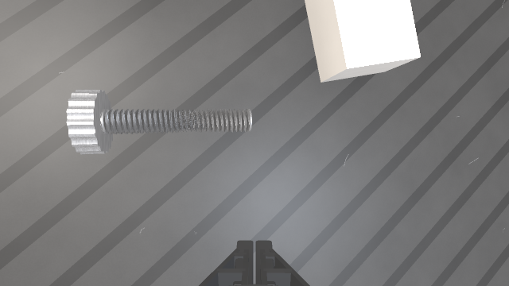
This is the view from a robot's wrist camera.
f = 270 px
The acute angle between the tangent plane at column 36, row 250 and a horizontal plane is 0 deg.
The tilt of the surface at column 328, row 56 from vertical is 0 deg.
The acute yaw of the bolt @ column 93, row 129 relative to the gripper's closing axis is 2 deg.
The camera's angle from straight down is 13 deg.
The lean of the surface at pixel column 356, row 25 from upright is 90 deg.
